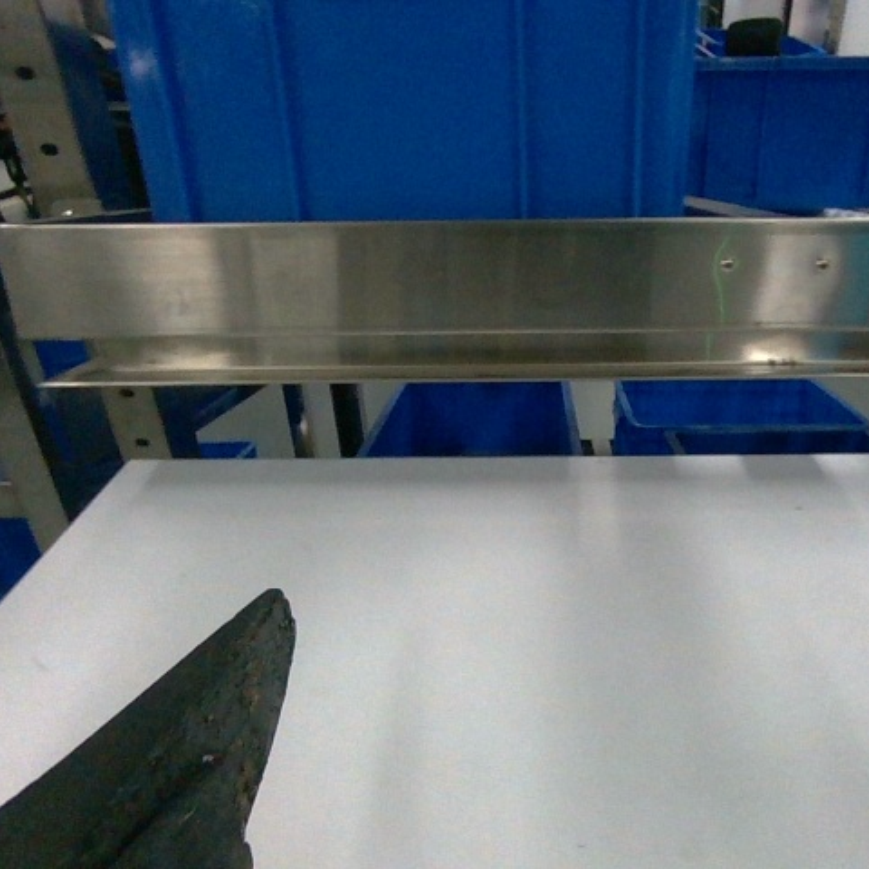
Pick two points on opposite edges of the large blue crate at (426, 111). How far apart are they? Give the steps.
Actual size ~ 32.1 cm
Edge pixels: (133, 111), (690, 111)
Size in the image = 690 - 133 = 557 px
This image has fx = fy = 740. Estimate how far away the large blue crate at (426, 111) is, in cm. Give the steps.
Distance = focal length * actual size / size in the image = 740 * 32.1 / 557 = 42.6 cm
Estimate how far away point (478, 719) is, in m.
0.344
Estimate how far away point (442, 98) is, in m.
0.410
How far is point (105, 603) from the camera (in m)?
0.419
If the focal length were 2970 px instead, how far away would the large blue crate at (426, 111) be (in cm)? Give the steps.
Distance = focal length * actual size / size in the image = 2970 * 32.1 / 557 = 171.2 cm
